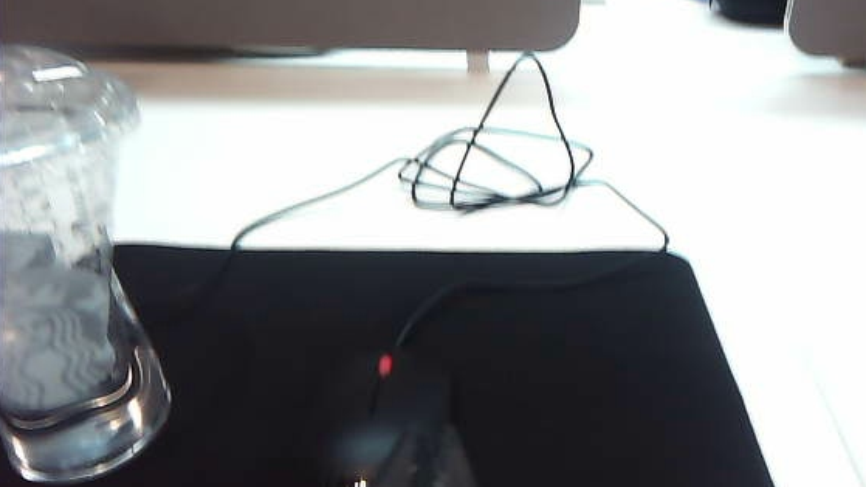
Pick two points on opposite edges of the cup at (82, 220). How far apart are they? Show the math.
Physical span ≈ 16.2 cm
Opposite edges: (82, 64), (82, 480)
Apparent span = 480 − 64 = 416 px
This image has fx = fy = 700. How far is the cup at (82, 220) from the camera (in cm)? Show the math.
Depth = focal length × physical span / apparent span = 700 × 16.2 / 416 = 27.3 cm
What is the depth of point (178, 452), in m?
0.29
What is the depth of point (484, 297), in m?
0.39
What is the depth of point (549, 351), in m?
0.35
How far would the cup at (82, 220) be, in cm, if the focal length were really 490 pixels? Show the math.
Depth = focal length × physical span / apparent span = 490 × 16.2 / 416 = 19.1 cm
